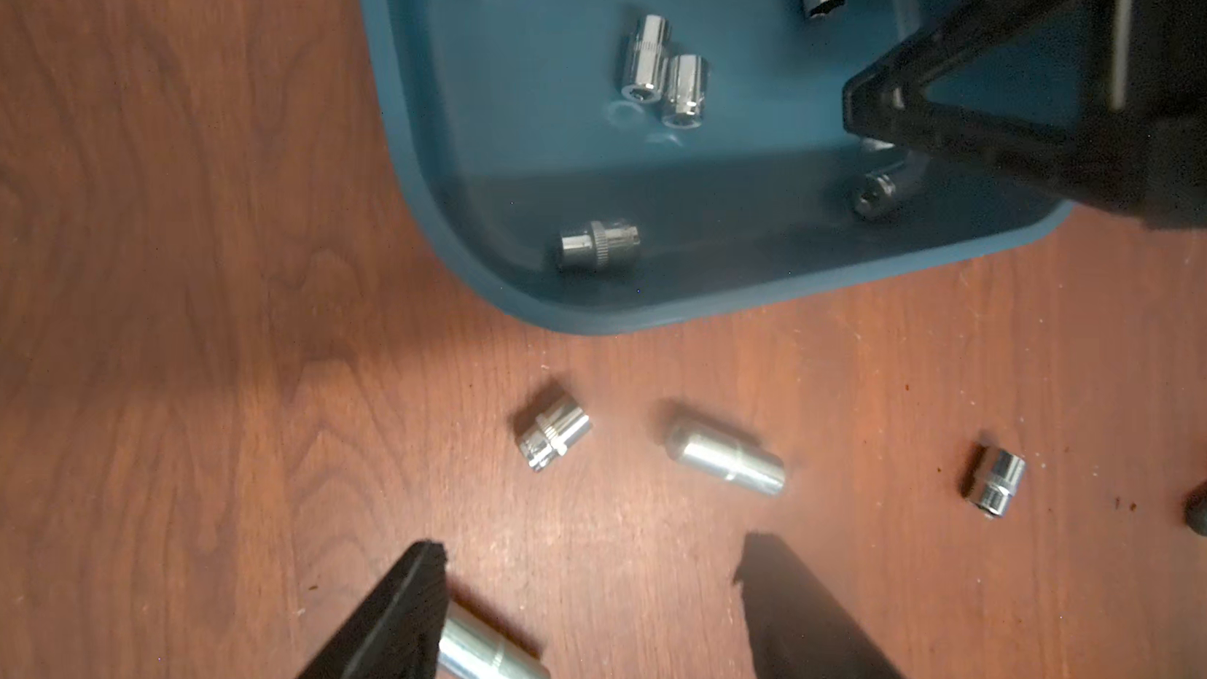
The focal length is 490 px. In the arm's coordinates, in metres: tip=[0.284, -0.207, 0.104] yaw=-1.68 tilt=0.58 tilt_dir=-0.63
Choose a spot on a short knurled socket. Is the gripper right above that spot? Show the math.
Short knurled socket: pixel (602, 246)
Going straight down, the gripper lands at: (531, 429)
Offset right in the picture ≈ 0.024 m
Offset up in the picture ≈ 0.060 m
Picture right, in the arm's axes = (cos(yaw), sin(yaw)) = (cos(-1.68), sin(-1.68)) = (-0.109, -0.994)
Picture up, in the arm's axes = (-sin(yaw), cos(yaw)) = (0.994, -0.109)
Move = offset right * picture right + offset up * picture up = 0.024 * (-0.109, -0.994) + 0.060 * (0.994, -0.109) = (0.057, -0.030) m
Target = tip + move = (0.284, -0.207) + (0.057, -0.030) = (0.341, -0.237) m
Length of the move = sqrt(0.057^2 + (-0.030)^2) = 0.064 m
Lined up (within 0.02 m)? 0.064 >= 0.02, so no
